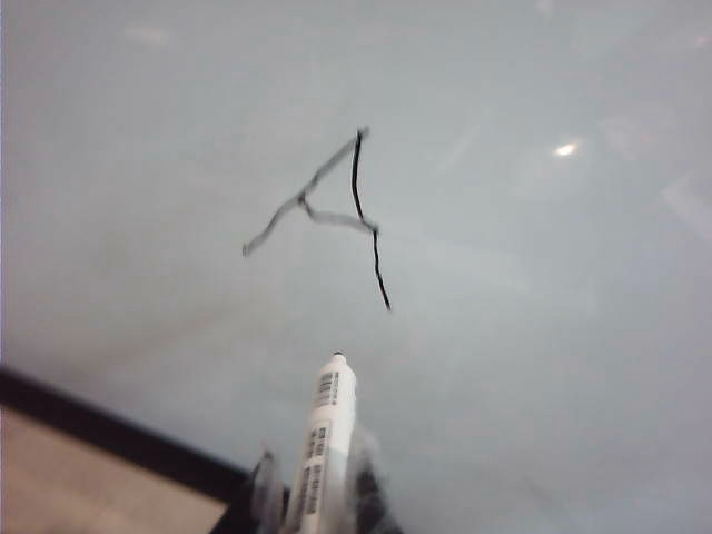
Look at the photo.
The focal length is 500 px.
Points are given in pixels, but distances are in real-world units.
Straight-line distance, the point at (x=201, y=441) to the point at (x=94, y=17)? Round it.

That's roughly 34 cm.

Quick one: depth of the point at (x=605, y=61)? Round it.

The point at (x=605, y=61) sits about 25 cm away.

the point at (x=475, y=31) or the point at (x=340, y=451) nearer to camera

The nearer one is the point at (x=340, y=451).

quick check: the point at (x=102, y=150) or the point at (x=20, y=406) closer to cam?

The point at (x=102, y=150) is the nearer one.

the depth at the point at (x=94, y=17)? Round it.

I'd say 32 cm.

